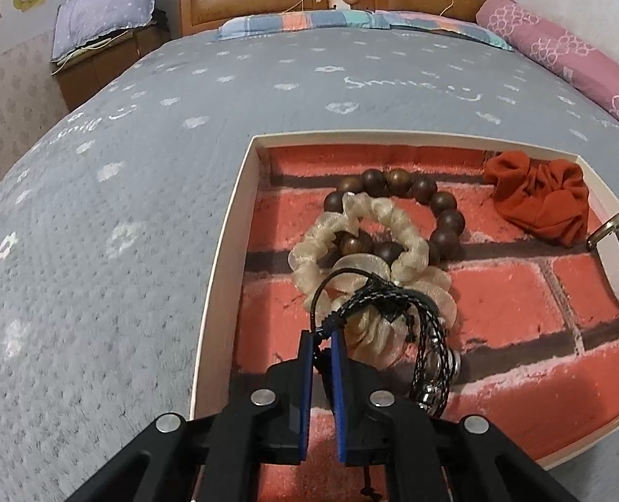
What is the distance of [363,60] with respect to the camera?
0.544 m

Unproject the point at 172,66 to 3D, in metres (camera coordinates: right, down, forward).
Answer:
(-0.388, -0.520, 0.678)

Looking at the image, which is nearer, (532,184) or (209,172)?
(532,184)

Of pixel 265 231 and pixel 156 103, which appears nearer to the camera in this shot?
pixel 265 231

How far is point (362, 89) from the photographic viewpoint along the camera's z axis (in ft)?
1.298

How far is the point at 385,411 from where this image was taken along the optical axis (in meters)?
0.068

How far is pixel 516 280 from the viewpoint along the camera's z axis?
0.161 meters

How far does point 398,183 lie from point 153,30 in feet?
5.506

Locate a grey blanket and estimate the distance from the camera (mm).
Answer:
(74, 246), 207 mm

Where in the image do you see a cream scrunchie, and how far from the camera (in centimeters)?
[412, 261], 13.5 centimeters

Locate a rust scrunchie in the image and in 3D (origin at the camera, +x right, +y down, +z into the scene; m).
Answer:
(541,197), at (0.176, -0.044, 0.181)

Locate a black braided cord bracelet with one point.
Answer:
(373, 298)

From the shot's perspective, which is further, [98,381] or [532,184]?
[532,184]

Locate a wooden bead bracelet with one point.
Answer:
(420, 193)

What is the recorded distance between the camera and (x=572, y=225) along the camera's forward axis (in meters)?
0.161

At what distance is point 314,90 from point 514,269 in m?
0.361

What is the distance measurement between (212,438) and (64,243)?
0.842ft

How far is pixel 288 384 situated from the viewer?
0.271 ft

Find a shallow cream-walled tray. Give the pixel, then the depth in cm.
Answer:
(218, 266), 14.2 cm

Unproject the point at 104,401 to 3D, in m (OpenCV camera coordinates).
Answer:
(-0.114, 0.080, 0.123)

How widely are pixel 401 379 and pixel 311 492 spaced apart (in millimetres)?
67

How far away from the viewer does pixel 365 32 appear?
2.861 feet

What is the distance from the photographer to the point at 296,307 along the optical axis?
0.528ft
